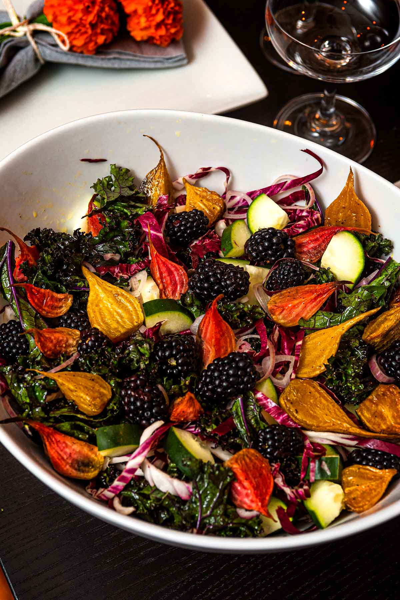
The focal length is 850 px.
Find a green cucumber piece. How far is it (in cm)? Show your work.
Position in the image: (345, 257)
Edge pixels: (340, 231), (350, 287)
Apparent size = √((350 − 340)² + (287 − 231)²) = 57 px
Real size ≈ 2.9 cm
Depth = focal length × real size ÷ apparent size = 850 × 2.9 ÷ 57 = 43.2 cm
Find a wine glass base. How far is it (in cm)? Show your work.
Position in the image: (337, 139)
Edge pixels: (280, 110), (375, 139)
Apparent size = √((375 − 280)² + (139 − 110)²) = 99 px
Real size ≈ 6.8 cm
Depth = focal length × real size ÷ apparent size = 850 × 6.8 ÷ 99 = 58.4 cm
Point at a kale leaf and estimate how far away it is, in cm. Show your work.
Position in the image: (194, 509)
Edge pixels: (98, 484), (259, 517)
Apparent size = √((259 − 98)² + (517 − 484)²) = 164 px
Real size ≈ 7.2 cm
Depth = focal length × real size ÷ apparent size = 850 × 7.2 ÷ 164 = 37.3 cm
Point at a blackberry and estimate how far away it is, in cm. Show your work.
Position in the image: (218, 281)
Edge pixels: (189, 280), (249, 282)
Apparent size = √((249 − 189)² + (282 − 280)²) = 60 px
Real size ≈ 2.9 cm
Depth = focal length × real size ÷ apparent size = 850 × 2.9 ÷ 60 = 41.1 cm
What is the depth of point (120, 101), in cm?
55.8
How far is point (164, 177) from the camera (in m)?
0.469
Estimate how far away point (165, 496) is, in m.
0.377
